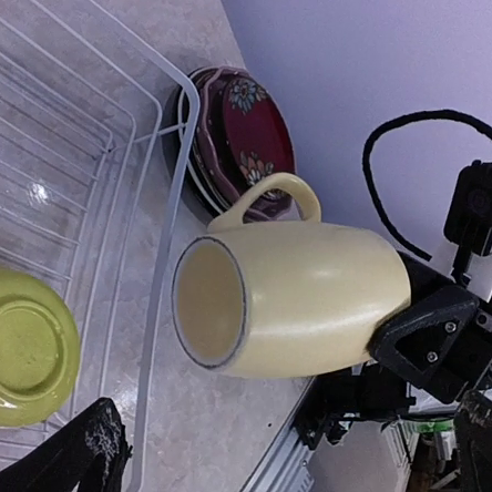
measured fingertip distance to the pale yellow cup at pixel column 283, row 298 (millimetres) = 60
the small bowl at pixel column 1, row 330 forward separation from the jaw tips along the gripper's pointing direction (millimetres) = 69
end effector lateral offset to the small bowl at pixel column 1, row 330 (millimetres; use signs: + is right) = -157
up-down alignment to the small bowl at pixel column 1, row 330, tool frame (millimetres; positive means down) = 41
